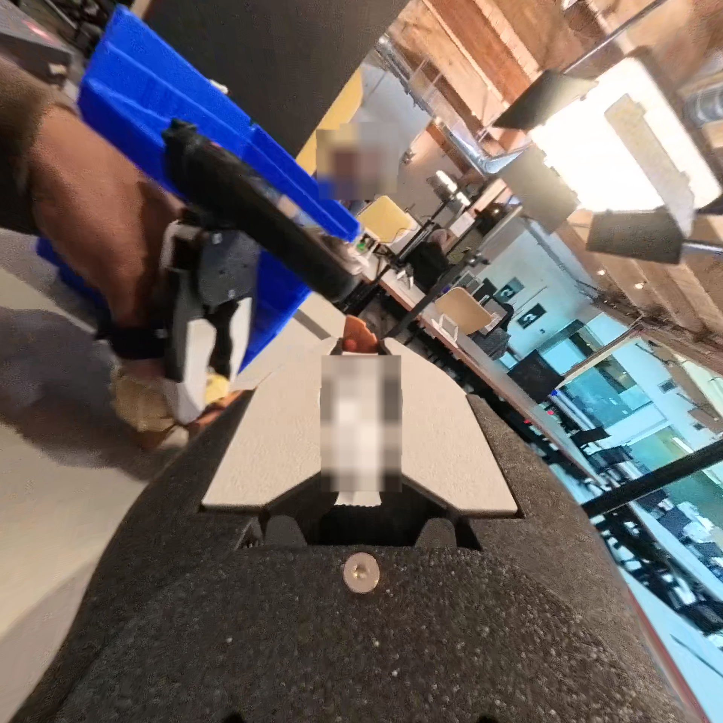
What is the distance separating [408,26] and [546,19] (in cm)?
281.8

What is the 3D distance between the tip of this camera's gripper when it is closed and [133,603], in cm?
11.3

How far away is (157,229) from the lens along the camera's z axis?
175 mm

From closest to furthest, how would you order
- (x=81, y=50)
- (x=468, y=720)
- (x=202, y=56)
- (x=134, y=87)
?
(x=468, y=720) → (x=134, y=87) → (x=202, y=56) → (x=81, y=50)

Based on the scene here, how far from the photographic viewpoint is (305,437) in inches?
3.12

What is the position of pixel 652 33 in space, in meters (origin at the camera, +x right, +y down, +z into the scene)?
(2.263, -2.557, 2.363)

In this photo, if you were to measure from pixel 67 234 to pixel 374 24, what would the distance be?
682 millimetres

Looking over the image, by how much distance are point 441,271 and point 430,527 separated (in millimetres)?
3861

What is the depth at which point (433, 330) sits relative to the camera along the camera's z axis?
1880 mm

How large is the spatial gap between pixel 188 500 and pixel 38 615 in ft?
0.66

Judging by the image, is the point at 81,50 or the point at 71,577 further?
the point at 81,50

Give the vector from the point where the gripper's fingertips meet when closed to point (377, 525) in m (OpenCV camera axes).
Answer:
(0.015, 0.160, 0.136)

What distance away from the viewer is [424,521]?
0.07m

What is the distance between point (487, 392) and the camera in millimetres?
2390

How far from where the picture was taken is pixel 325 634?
0.141 ft

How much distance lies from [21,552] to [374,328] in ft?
11.18

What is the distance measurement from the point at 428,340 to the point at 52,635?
2014 millimetres

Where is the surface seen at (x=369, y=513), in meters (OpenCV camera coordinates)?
(0.008, 0.147, 0.293)

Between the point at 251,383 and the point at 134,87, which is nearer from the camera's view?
the point at 134,87

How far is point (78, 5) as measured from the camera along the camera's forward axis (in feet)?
10.35

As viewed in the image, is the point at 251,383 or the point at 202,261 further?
the point at 251,383

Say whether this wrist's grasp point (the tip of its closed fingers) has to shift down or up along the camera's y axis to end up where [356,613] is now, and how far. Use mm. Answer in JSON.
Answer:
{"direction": "down", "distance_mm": 46}

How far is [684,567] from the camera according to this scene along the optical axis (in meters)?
2.72

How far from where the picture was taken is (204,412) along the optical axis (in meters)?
0.24

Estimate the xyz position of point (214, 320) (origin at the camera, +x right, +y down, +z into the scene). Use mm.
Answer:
(-112, -32, 232)

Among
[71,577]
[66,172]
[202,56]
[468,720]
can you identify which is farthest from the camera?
[202,56]

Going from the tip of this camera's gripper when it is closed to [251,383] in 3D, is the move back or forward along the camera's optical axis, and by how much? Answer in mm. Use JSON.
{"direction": "forward", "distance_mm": 240}
